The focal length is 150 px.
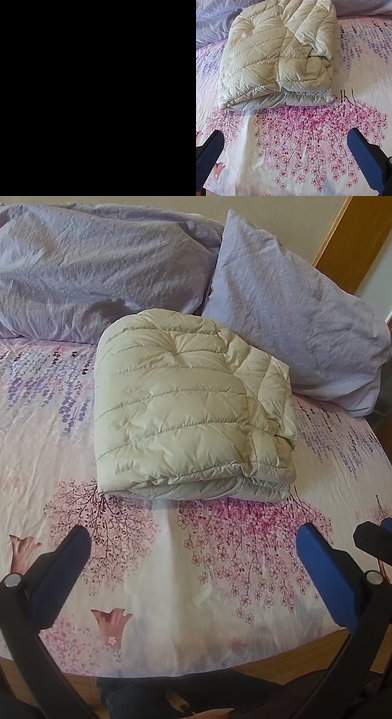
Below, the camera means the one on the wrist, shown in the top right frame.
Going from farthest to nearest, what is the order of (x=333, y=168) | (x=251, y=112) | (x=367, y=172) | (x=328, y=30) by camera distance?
(x=251, y=112), (x=328, y=30), (x=333, y=168), (x=367, y=172)

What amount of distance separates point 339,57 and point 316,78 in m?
0.122

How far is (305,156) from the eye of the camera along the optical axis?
245mm

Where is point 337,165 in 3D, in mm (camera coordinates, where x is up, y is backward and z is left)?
(-113, -222, -74)

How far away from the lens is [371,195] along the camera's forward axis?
0.583 ft

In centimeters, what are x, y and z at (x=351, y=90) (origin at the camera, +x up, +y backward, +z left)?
(1.3, -28.5, -11.7)

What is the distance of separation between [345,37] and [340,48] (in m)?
0.049

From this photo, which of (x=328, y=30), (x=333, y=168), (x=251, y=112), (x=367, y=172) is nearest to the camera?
(x=367, y=172)

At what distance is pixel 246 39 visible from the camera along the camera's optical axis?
0.301m

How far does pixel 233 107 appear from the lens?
0.300 m

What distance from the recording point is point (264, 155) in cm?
26.2

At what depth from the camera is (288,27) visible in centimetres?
29.3

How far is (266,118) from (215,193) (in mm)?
204

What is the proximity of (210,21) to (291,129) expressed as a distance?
0.535 metres

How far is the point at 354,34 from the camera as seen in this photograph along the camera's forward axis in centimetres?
36.4

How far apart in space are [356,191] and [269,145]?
181 millimetres

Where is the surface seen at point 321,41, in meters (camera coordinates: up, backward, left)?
(0.102, -0.254, -0.051)

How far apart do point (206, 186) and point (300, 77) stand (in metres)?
0.310

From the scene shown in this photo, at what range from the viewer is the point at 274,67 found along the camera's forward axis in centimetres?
25.3

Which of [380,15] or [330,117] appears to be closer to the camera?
[330,117]

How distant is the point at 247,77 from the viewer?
24.9 cm

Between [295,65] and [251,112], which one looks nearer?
[295,65]

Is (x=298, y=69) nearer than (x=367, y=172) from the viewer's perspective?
No
